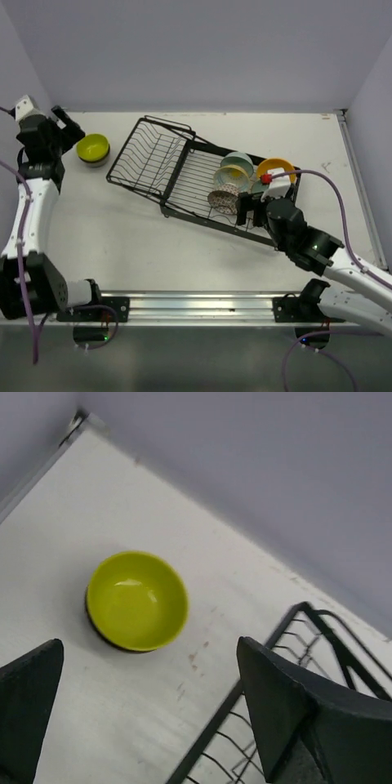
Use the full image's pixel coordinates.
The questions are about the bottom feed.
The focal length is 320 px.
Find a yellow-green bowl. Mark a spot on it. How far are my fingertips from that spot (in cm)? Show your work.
Where the fingertips would meet: pixel (150, 643), depth ≈ 14.8 cm
Yellow-green bowl: pixel (136, 600), depth ≈ 39.3 cm
Ahead = object depth - fingertip depth = 39.3 - 14.8 = 24.5 cm
Right of the fingertips ≈ -3.1 cm
Down from the fingertips ≈ -1.2 cm
Straight-line distance = √(ahead² + right² + down²) = √(24.5² + (-3.1)² + (-1.2)²) = 24.7 cm
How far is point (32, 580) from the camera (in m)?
0.379
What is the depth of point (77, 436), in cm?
47.0
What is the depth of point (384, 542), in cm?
46.5
